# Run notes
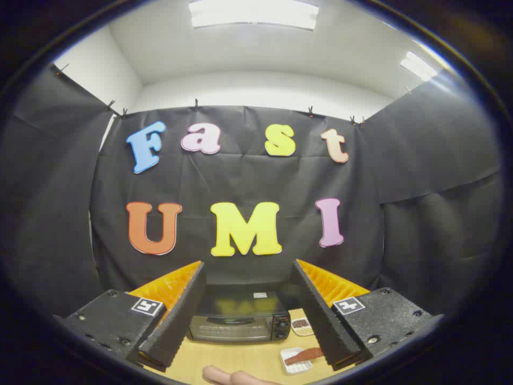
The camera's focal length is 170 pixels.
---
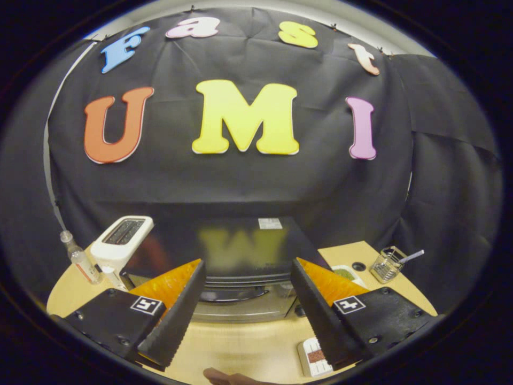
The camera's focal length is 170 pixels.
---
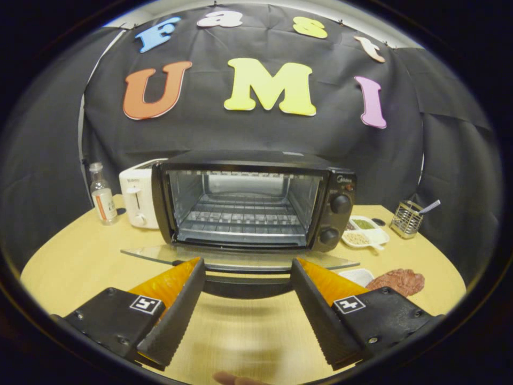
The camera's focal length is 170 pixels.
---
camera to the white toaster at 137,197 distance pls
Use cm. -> 31.7 cm
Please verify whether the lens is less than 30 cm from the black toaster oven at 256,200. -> no
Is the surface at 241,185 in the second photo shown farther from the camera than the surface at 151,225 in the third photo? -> yes
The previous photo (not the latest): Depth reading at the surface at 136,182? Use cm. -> 54.4 cm
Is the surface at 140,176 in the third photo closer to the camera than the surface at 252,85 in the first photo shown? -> yes
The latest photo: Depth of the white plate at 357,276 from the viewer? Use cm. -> 20.6 cm
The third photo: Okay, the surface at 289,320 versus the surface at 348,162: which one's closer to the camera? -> the surface at 289,320
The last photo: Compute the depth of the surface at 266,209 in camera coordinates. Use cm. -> 41.6 cm
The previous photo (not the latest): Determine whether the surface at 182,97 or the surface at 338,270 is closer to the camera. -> the surface at 338,270
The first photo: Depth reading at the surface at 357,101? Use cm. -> 179.2 cm
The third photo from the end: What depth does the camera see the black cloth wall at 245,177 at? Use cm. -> 99.9 cm
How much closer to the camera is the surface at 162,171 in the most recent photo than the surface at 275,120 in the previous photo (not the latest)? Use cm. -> 33.0 cm
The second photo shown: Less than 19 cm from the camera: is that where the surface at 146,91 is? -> no
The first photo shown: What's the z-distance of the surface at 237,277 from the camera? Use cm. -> 81.8 cm
